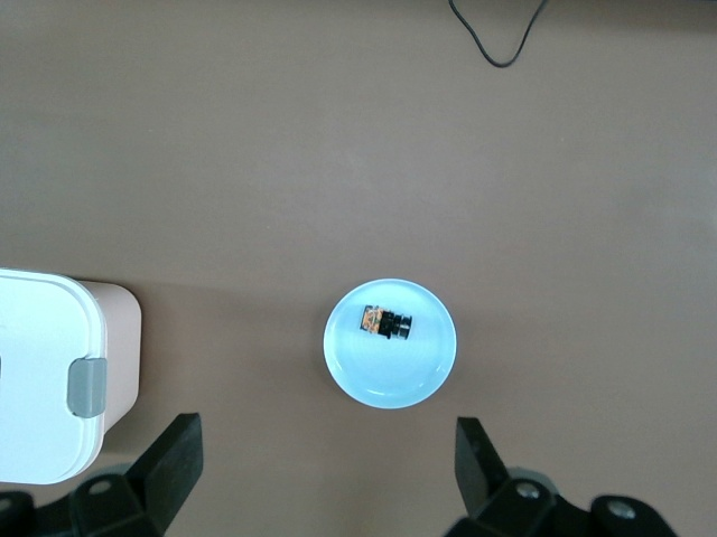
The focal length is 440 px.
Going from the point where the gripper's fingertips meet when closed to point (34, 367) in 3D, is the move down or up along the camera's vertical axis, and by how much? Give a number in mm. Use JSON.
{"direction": "down", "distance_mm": 48}

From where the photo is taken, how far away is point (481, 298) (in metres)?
0.617

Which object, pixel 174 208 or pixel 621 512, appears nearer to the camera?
pixel 621 512

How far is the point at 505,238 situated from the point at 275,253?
32.6 centimetres

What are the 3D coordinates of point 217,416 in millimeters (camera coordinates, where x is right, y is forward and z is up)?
(-212, 637, -216)

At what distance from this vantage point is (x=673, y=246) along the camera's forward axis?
0.606 m

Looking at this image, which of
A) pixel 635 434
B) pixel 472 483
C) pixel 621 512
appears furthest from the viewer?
pixel 635 434

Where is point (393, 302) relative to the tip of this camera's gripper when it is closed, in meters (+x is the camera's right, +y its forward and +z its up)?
(0.057, 0.450, 0.014)

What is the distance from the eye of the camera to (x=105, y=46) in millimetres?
594

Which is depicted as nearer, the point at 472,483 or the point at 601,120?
the point at 472,483

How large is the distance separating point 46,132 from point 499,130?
634 millimetres

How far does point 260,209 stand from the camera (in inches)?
24.02

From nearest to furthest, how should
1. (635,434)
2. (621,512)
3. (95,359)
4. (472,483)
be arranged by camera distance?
1. (621,512)
2. (472,483)
3. (95,359)
4. (635,434)

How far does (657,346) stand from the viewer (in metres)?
0.618

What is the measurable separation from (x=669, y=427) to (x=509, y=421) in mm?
235

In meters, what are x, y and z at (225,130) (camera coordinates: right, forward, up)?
(-0.189, 0.601, 0.195)

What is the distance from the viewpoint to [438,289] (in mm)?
617

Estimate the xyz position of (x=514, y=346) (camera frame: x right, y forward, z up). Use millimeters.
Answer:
(220, 622, -109)

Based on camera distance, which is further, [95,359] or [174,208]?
[174,208]

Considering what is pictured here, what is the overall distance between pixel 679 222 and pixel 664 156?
0.311 ft

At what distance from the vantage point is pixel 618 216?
1.981 feet

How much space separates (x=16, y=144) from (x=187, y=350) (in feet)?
1.239

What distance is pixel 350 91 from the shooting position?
1.951 feet

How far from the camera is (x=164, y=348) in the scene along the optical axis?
0.629m

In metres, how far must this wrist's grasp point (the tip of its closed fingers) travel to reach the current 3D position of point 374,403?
0.470

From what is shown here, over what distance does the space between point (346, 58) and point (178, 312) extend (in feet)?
1.408

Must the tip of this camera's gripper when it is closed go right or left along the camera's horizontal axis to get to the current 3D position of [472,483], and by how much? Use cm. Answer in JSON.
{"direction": "right", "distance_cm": 4.3}
